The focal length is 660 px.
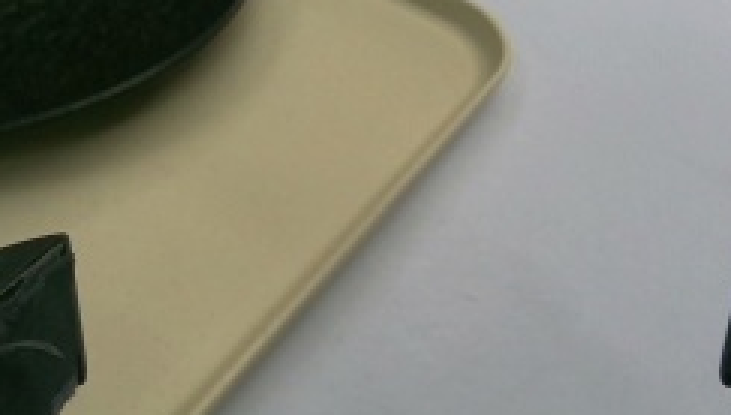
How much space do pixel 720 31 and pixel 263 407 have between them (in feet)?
0.81

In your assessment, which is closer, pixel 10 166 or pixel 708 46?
pixel 10 166

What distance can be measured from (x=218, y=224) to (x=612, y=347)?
11.5 cm

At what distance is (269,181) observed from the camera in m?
0.20

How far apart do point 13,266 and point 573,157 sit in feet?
0.61

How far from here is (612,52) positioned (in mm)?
263

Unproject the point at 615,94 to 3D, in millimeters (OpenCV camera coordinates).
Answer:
(93, -42, 246)

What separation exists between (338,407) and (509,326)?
5.3 cm

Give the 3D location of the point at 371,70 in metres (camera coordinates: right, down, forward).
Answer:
(0.002, -0.049, 0.237)

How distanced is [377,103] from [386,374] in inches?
3.88

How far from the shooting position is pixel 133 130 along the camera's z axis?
0.673 ft

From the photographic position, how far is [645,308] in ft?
0.62

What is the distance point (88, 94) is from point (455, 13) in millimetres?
141

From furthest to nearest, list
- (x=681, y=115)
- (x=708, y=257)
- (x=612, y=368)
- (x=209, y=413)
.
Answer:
(x=681, y=115) → (x=708, y=257) → (x=612, y=368) → (x=209, y=413)

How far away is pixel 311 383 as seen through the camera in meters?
0.16

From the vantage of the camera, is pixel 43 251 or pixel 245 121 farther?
pixel 245 121

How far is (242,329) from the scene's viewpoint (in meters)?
0.17

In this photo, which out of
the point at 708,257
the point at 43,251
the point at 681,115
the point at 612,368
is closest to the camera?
the point at 43,251

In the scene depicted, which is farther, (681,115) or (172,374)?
(681,115)

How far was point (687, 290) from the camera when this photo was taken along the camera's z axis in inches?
7.66

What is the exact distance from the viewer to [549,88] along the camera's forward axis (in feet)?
0.80

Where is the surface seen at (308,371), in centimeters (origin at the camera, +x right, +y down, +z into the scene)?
(-1.5, 4.1, 16.3)

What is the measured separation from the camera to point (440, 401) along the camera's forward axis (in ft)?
0.54
